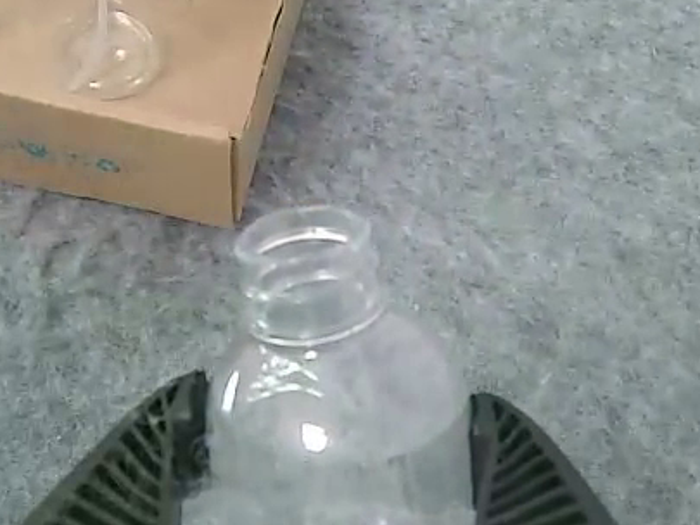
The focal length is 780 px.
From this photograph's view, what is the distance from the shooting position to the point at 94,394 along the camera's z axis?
0.769ft

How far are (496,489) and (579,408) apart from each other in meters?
0.15

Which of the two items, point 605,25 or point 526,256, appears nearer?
point 526,256

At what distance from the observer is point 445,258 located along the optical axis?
0.882ft

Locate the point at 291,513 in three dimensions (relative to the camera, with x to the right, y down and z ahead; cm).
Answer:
(-1.0, 4.5, 13.7)

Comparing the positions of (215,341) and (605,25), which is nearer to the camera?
(215,341)

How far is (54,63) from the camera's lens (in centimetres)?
28.8

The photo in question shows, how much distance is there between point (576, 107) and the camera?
0.30 meters

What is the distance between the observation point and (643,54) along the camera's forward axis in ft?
1.05

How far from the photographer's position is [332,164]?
0.28 m

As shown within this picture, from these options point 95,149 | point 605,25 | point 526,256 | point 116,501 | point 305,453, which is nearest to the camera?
point 116,501

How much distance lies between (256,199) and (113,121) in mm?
66

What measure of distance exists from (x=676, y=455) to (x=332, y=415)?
0.16 metres

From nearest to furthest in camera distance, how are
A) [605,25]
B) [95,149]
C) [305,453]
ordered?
[305,453] → [95,149] → [605,25]

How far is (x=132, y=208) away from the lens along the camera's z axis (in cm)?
26.4

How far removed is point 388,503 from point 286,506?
0.059 feet

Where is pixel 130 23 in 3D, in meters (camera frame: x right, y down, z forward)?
(-0.083, -0.090, 0.298)

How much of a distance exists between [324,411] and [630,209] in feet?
0.63

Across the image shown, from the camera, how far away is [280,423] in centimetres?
13.4

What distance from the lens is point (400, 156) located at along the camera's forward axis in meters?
0.29

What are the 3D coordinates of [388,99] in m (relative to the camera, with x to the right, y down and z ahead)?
(0.014, -0.062, 0.297)

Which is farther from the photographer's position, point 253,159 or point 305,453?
point 253,159

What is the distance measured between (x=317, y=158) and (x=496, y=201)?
0.07 metres
